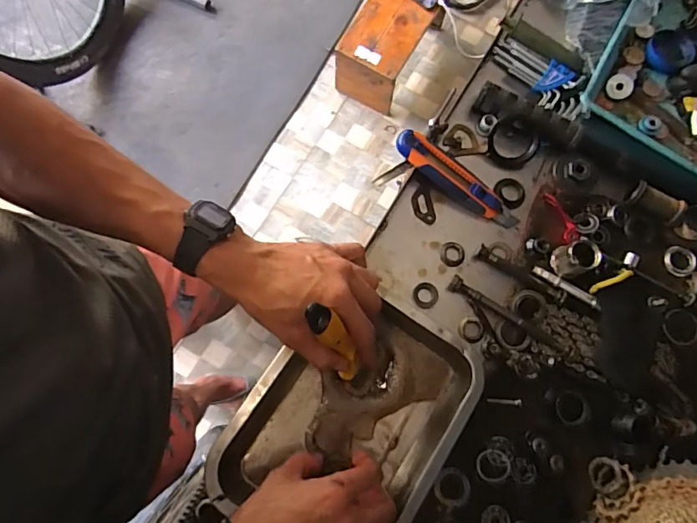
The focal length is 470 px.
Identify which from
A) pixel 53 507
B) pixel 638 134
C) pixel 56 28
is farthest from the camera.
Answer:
pixel 56 28

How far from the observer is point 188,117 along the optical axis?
152.7 cm

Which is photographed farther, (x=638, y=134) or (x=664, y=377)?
(x=638, y=134)

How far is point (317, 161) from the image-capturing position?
1524mm

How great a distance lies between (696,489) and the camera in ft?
1.37

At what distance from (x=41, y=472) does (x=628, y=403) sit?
522 millimetres

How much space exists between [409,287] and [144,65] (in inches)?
55.73

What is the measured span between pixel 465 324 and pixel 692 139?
0.35 metres

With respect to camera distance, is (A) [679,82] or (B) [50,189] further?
(A) [679,82]

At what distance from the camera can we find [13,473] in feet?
0.94

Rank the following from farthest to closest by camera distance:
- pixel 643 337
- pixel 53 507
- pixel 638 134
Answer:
pixel 638 134, pixel 643 337, pixel 53 507

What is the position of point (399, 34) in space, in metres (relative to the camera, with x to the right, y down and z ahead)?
(0.149, -0.659, 1.376)

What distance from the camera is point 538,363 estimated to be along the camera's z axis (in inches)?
19.85

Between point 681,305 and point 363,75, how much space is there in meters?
1.11

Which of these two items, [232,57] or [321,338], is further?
[232,57]

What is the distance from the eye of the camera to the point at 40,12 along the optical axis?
4.816 ft

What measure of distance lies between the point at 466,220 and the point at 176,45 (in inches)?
54.52

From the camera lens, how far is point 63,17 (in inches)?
58.87

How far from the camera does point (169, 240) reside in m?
0.37

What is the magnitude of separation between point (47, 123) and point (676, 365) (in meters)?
0.63

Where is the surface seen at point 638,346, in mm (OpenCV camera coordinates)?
(290, 85, 474)

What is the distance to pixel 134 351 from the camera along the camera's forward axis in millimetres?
469

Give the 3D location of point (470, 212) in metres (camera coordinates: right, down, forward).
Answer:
(0.143, -0.057, 0.557)
